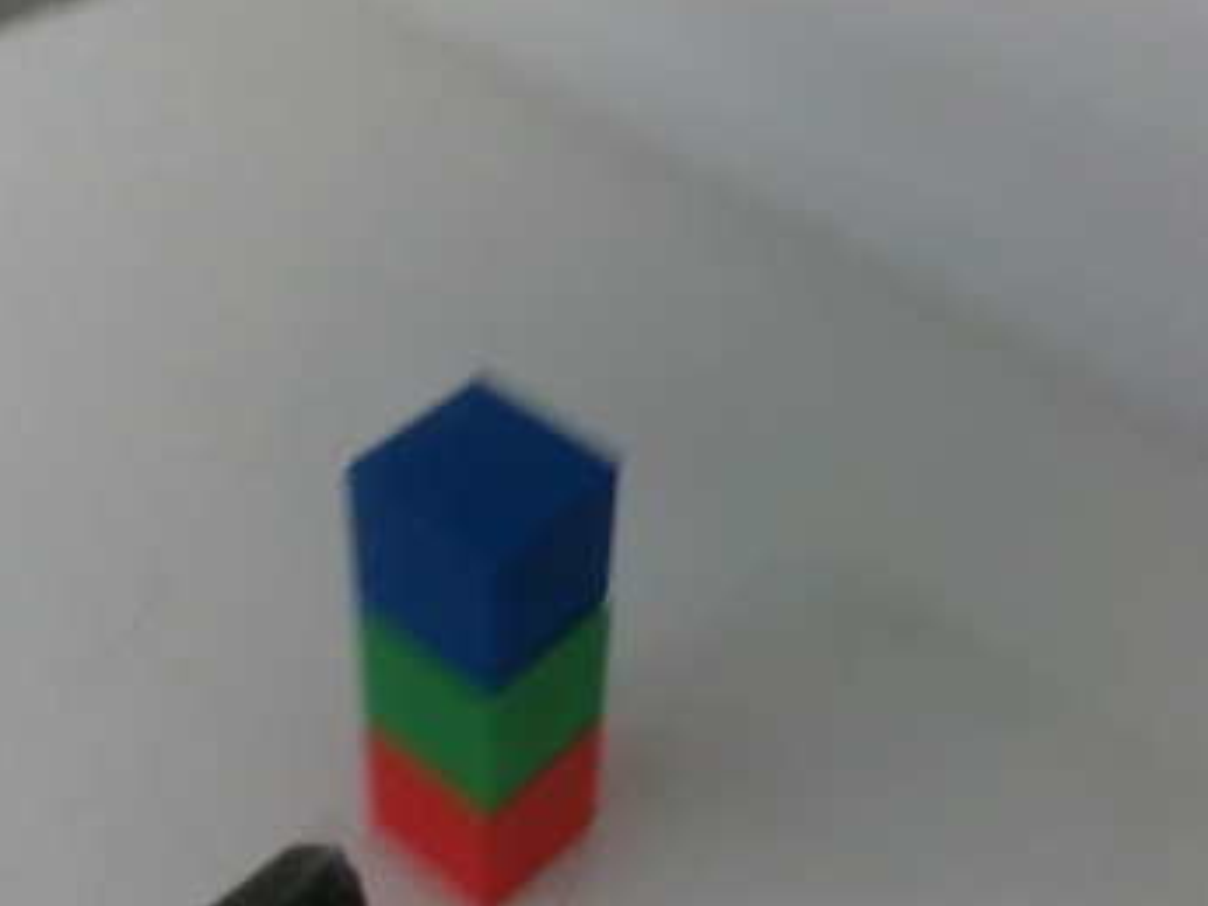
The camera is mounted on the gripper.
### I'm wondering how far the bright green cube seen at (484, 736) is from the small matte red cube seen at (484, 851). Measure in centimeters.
5.5 cm

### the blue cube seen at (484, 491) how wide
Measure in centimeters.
7.3 cm

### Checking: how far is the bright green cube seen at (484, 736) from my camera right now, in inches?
16.7 in

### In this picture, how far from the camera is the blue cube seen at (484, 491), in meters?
0.397 m

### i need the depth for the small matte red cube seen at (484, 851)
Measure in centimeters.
46.4 cm

